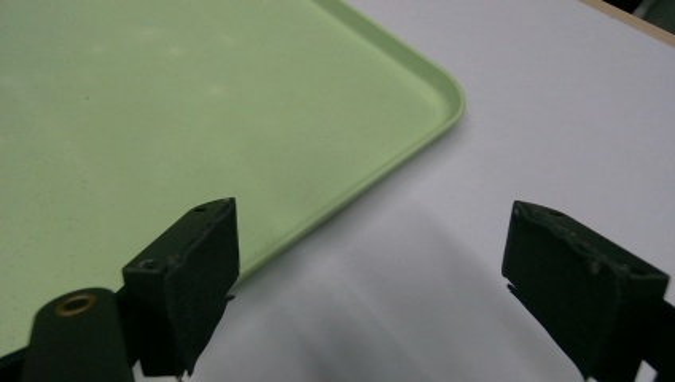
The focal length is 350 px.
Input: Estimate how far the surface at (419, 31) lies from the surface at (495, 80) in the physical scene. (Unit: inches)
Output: 3 in
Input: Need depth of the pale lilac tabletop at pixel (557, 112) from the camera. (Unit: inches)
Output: 9 in
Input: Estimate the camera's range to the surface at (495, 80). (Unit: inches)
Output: 10 in
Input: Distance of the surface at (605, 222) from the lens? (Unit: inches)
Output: 7 in
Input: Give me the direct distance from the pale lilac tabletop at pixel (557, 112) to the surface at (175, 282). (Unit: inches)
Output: 10 in
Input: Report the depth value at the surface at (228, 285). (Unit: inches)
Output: 3 in
